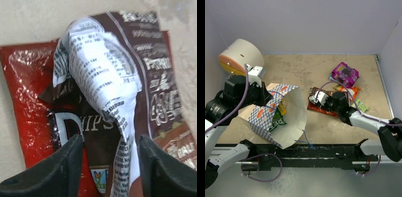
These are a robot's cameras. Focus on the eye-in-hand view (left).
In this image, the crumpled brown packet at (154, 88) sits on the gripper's right.
